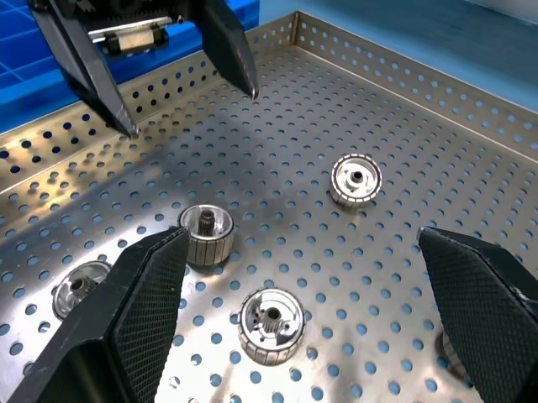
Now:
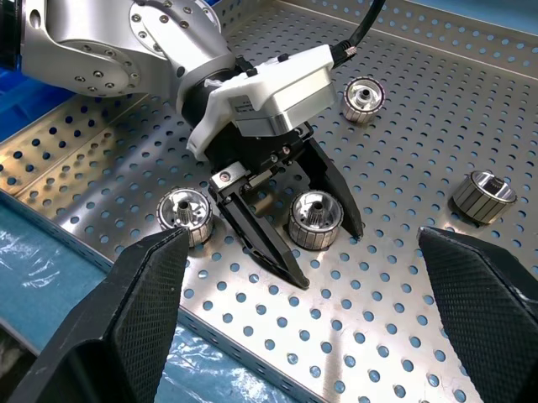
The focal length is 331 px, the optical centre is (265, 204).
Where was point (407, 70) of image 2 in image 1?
[422, 146]
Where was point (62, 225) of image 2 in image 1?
out of view
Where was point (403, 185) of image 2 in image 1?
[381, 302]
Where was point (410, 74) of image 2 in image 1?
[425, 152]
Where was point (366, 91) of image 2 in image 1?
[359, 174]
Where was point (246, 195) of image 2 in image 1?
hidden
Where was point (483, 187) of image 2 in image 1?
hidden
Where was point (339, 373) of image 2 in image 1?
out of view
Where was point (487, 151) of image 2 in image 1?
hidden
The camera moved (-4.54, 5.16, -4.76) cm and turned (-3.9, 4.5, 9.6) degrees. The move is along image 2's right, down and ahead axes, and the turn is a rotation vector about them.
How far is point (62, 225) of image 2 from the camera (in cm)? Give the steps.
Same point in image 1: out of view, so can't triangulate
Depth ≈ 22.6 cm
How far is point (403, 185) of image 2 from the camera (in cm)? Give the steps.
Same point in image 1: (381, 302)
Lens distortion: small
Without the rotation = (381, 302) rotated by (3.9, -4.5, -9.6) degrees = (363, 258)
Parallax in y = 258 − 185 = 73 px
Pixels from centre = 258 − 204 = 54 px
Depth = (focal length × move down − pixels from centre × move ahead) ÷ parallax = (331 × 5.16 − 54 × (-4.76)) ÷ 73 = (1707.96 − (-257.04)) ÷ 73 = 1965 ÷ 73 = 26.9 cm
